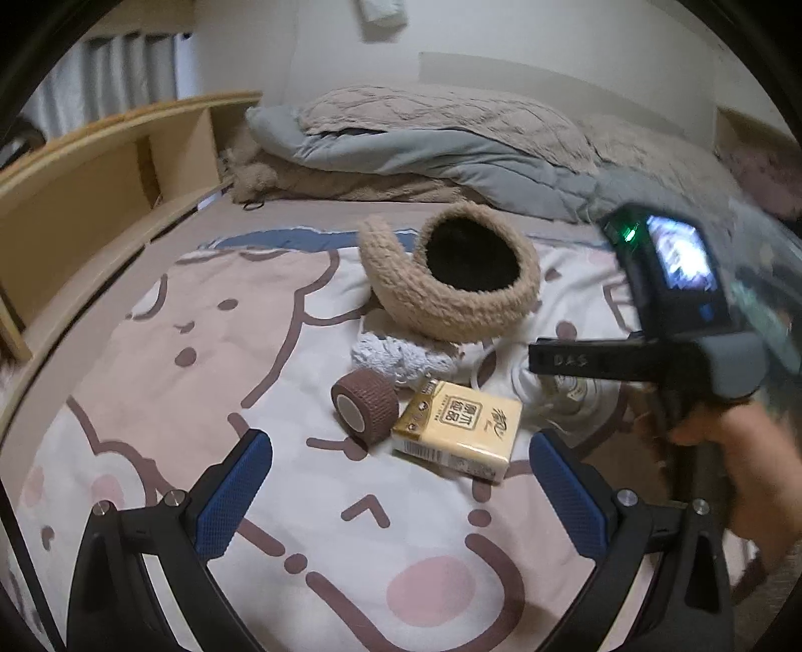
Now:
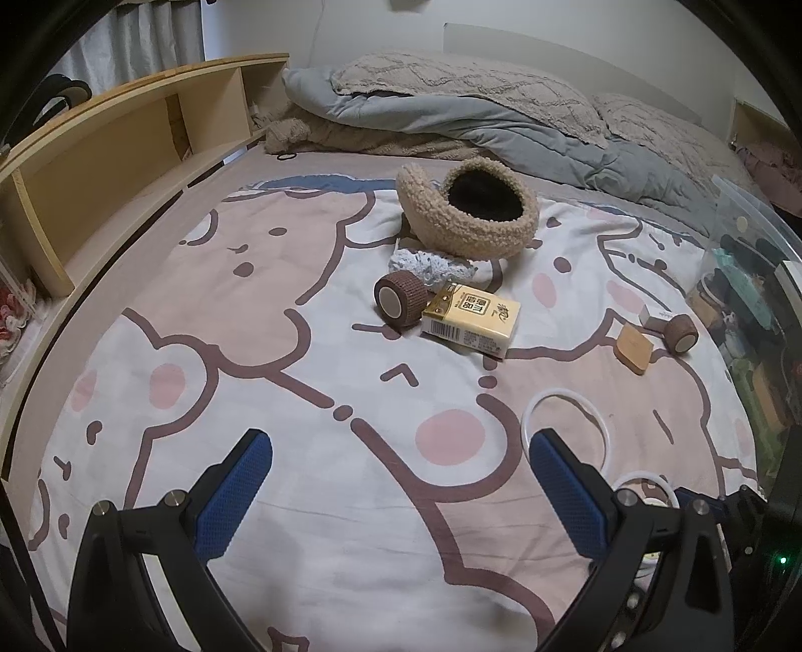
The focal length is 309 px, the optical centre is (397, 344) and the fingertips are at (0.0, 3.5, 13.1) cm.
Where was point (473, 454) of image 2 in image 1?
[459, 611]
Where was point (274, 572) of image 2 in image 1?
out of view
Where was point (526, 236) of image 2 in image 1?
[526, 307]
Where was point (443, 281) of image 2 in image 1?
[420, 378]
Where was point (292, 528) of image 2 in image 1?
out of view
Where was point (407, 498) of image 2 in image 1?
out of view
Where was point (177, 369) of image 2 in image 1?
[116, 484]
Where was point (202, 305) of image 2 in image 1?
[140, 404]
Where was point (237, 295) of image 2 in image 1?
[177, 391]
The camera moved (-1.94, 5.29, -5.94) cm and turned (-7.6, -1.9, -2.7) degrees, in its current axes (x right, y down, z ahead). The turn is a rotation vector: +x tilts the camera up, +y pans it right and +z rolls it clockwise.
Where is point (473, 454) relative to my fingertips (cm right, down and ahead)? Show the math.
In image 1: (459, 611)
Lens distortion: too large to triangulate
Depth ≈ 18.9 cm
Right of the camera ≈ 4.9 cm
Down from the camera ≈ 7.2 cm
From the fingertips = (right, down, depth) − fingertips = (4.9, 7.2, 18.9) − (0.0, 3.5, 13.1) = (4.9, 3.7, 5.8) cm
Between the fingers? no
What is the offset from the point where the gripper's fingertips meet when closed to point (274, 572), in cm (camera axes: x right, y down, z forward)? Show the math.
In image 1: out of view, so can't triangulate
Depth ≈ 13.2 cm
Right of the camera ≈ -7.1 cm
Down from the camera ≈ 13.2 cm
From the fingertips = (right, down, depth) − fingertips = (-7.1, 13.2, 13.2) − (0.0, 3.5, 13.1) = (-7.1, 9.7, 0.1) cm
Between the fingers? no
